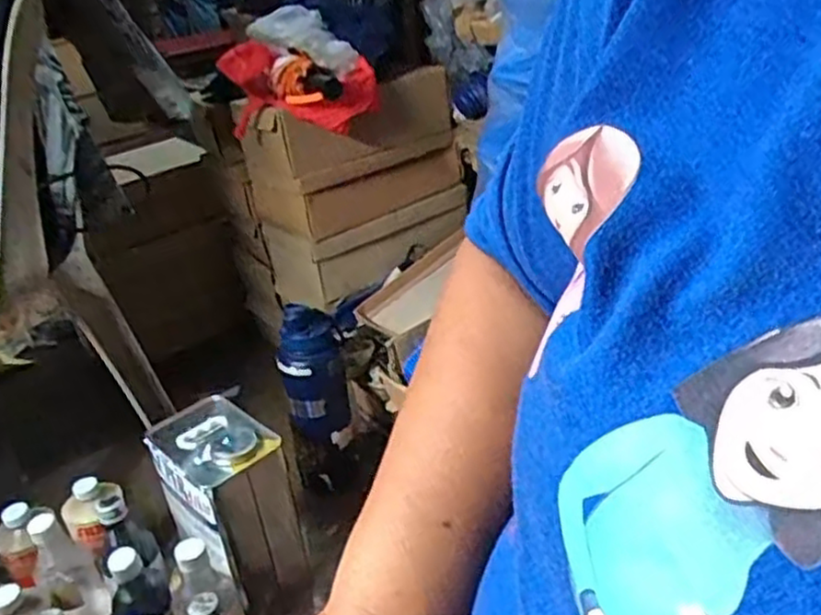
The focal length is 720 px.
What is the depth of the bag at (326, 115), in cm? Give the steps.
Edges: (222, 73), (371, 66)
Real size ≈ 22.8 cm
Apparent size = √((371 - 222)² + (73 - 66)²) = 149 px
Depth = focal length × real size / apparent size = 720 × 22.8 / 149 = 110.2 cm
